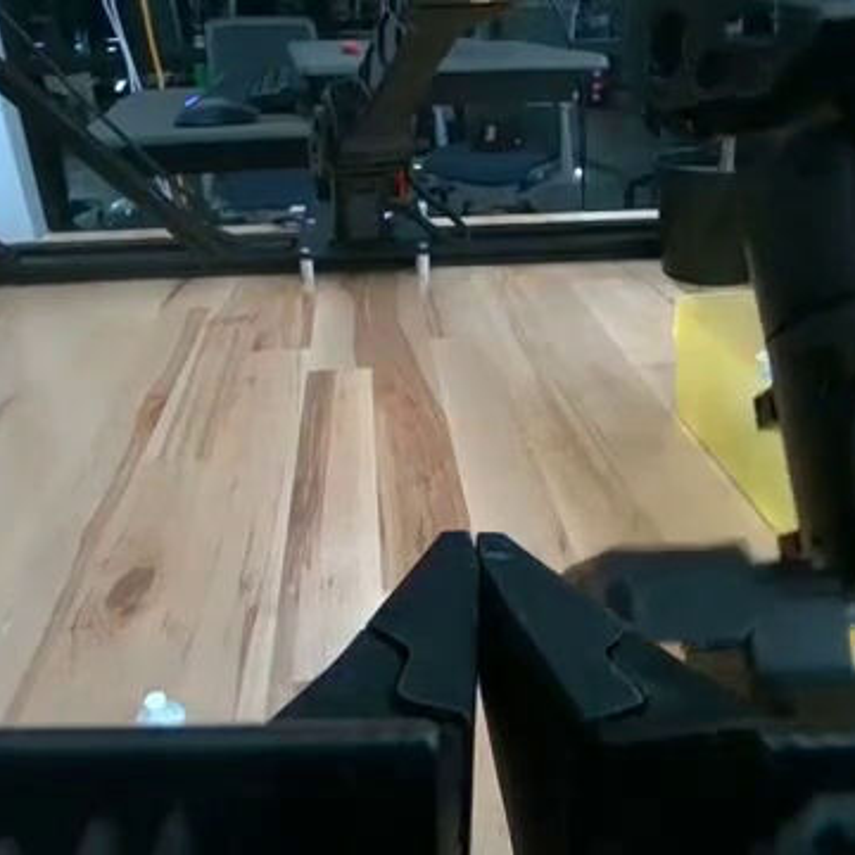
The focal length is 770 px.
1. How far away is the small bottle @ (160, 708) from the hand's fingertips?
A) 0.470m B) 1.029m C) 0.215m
C) 0.215m
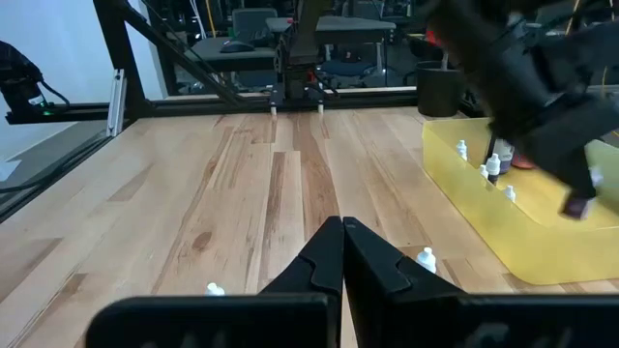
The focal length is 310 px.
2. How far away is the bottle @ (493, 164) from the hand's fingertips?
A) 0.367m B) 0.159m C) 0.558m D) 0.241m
A) 0.367m
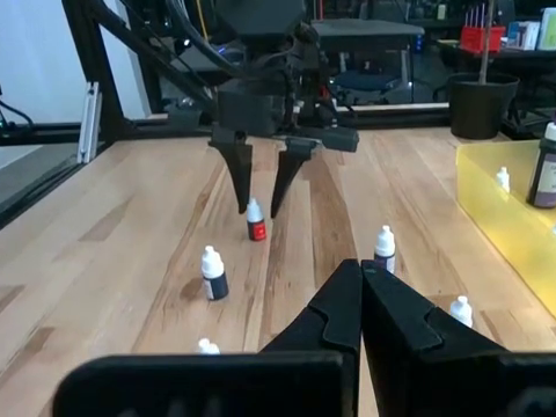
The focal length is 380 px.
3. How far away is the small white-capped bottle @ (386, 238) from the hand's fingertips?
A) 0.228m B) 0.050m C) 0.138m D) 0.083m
A) 0.228m
